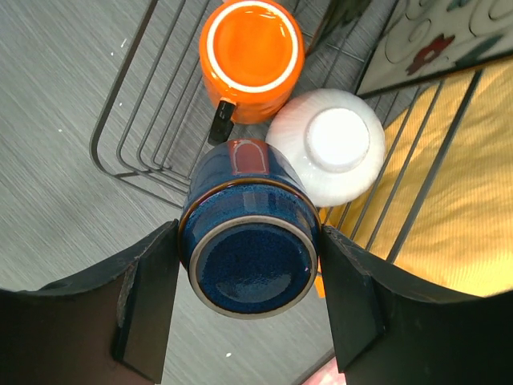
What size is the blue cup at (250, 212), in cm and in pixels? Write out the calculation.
Real size: about 8.8 cm
Opposite edges: (242, 318), (256, 139)
Apparent size = sqrt((256 - 242)^2 + (318 - 139)^2) = 180 px
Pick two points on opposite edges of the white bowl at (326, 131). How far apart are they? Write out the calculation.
Real size: about 10.5 cm
Opposite edges: (297, 97), (367, 188)
Apparent size = sqrt((367 - 297)^2 + (188 - 97)^2) = 115 px
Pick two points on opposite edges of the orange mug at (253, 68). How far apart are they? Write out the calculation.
Real size: about 7.8 cm
Opposite edges: (203, 74), (303, 64)
Apparent size = sqrt((303 - 203)^2 + (74 - 64)^2) = 100 px
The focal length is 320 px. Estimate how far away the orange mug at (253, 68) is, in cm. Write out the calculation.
Distance from the camera = focal length * real size / apparent size = 320 * 7.8 / 100 = 25.0 cm
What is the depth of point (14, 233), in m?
0.346
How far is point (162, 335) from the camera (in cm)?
11.1
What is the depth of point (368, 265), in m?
0.092
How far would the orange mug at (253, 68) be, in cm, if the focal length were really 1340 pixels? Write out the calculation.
Distance from the camera = focal length * real size / apparent size = 1340 * 7.8 / 100 = 104.5 cm
